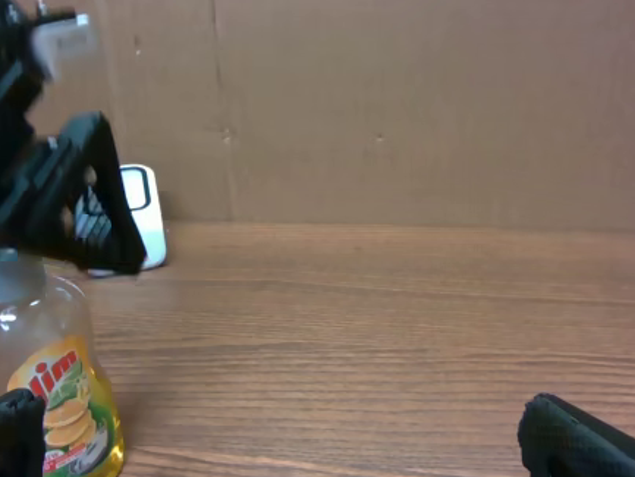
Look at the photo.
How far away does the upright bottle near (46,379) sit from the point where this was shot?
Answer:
22.7cm
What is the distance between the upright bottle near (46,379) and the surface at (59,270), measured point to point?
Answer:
33.7cm
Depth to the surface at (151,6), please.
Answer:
54.5cm
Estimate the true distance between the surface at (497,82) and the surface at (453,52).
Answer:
6.2cm
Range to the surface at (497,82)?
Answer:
54.9cm
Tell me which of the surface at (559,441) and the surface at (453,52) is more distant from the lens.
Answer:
the surface at (453,52)
